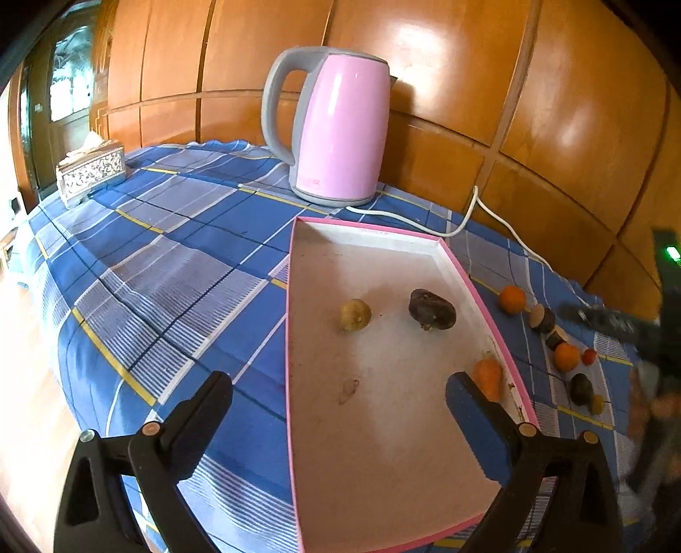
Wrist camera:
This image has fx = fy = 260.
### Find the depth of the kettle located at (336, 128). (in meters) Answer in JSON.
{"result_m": 0.301}

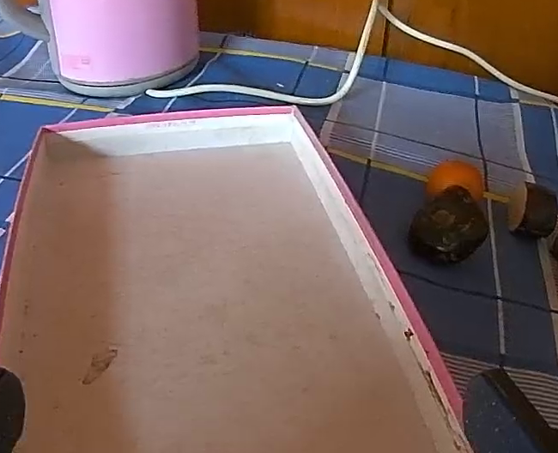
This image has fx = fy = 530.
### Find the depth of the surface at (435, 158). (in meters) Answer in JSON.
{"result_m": 0.406}

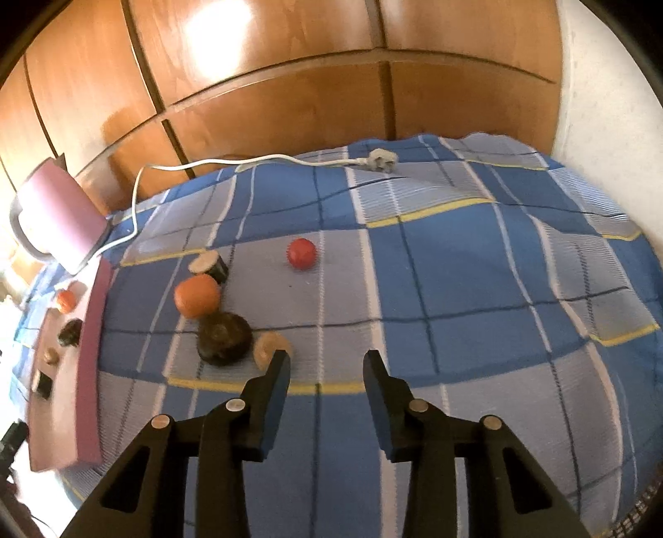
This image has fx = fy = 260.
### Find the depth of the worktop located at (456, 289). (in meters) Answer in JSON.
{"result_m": 0.182}

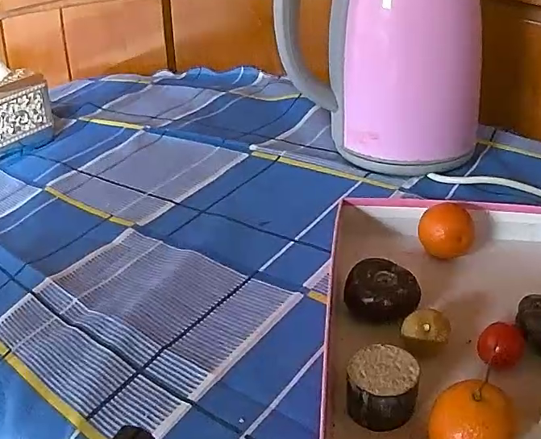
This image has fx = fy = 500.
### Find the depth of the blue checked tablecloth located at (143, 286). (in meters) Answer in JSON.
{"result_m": 0.337}

